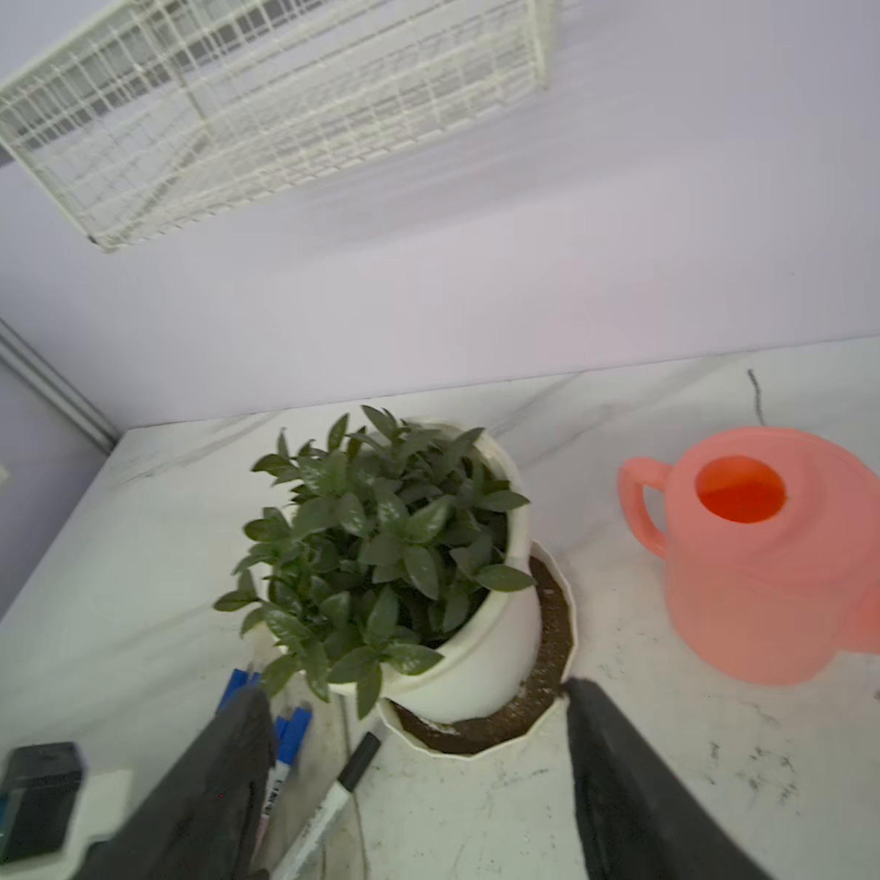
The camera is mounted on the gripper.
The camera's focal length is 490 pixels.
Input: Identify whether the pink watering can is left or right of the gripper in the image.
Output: right
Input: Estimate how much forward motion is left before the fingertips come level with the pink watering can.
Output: 119 millimetres
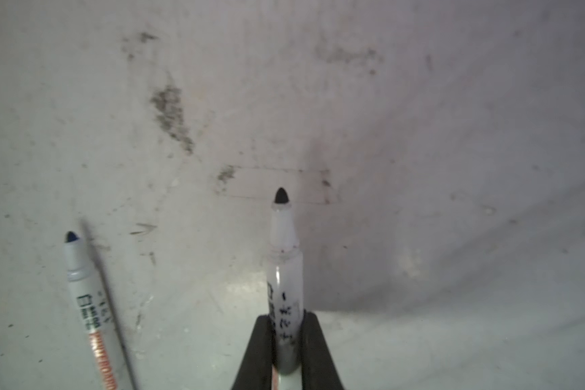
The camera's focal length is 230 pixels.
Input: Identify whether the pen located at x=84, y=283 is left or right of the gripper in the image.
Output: left
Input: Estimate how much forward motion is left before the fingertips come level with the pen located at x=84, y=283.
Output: 28 millimetres
